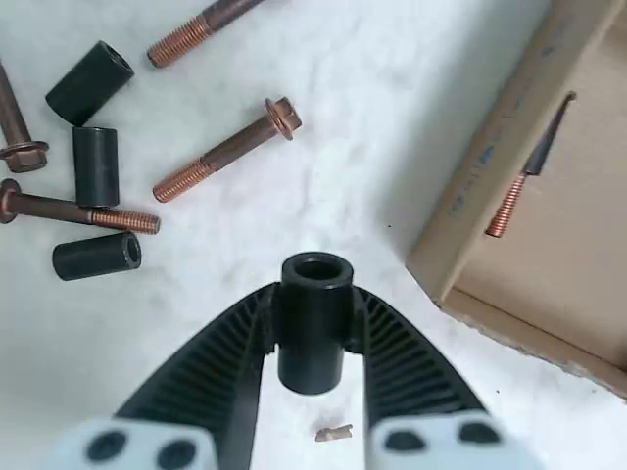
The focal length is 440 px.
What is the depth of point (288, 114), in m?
0.185
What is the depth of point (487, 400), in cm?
23.1
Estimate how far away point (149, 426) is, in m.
0.078
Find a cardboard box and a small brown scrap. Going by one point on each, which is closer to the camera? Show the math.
Cardboard box: pixel (490, 166), depth ~ 17.7 cm
Small brown scrap: pixel (333, 431), depth ~ 23.0 cm
Comparison: 17.7 < 23.0
Closer to the camera: cardboard box
